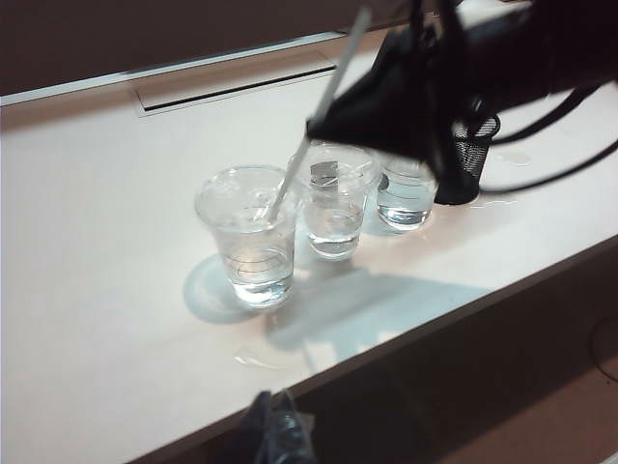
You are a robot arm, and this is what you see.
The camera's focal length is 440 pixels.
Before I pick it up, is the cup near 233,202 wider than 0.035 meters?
Yes
